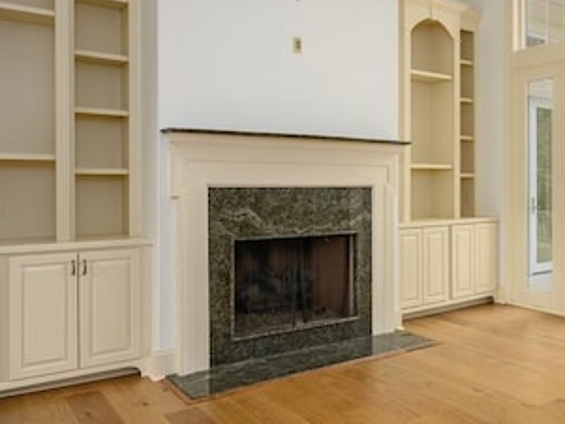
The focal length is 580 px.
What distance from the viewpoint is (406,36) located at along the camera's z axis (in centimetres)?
529

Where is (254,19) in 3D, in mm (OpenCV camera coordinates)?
(-174, -1375, 4221)

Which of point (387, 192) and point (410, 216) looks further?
point (410, 216)

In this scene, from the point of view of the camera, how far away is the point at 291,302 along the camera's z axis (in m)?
4.55

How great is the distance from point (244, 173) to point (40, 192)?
1.36 meters

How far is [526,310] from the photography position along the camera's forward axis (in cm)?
530

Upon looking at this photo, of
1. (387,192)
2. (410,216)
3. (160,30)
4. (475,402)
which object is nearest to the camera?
(475,402)

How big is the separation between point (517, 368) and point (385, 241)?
58.2 inches

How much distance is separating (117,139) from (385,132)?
6.67ft

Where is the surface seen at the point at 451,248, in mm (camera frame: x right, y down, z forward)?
(1633, 352, 5384)

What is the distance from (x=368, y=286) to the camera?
4.64 metres

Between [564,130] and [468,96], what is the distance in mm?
1242

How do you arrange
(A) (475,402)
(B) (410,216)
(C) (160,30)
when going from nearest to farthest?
(A) (475,402)
(C) (160,30)
(B) (410,216)

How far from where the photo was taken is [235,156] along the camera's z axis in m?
4.06

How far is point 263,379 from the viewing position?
12.5ft

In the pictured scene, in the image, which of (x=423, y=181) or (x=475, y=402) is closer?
(x=475, y=402)

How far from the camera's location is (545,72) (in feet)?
16.7

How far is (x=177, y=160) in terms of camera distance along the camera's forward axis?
391cm

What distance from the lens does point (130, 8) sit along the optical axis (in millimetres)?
4148

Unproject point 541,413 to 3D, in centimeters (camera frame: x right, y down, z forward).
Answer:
(140, 109, 295)

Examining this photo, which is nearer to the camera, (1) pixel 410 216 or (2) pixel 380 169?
(2) pixel 380 169

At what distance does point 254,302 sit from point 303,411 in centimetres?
125

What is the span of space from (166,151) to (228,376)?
1506 mm
